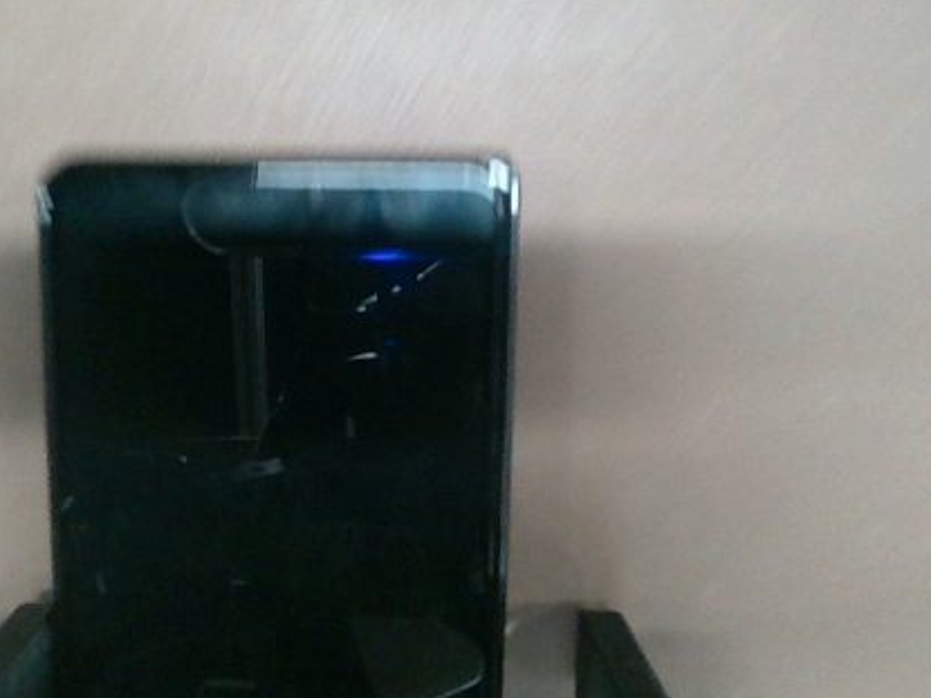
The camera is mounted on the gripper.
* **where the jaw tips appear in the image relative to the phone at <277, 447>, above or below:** Below.
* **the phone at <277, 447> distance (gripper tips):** 52 mm.
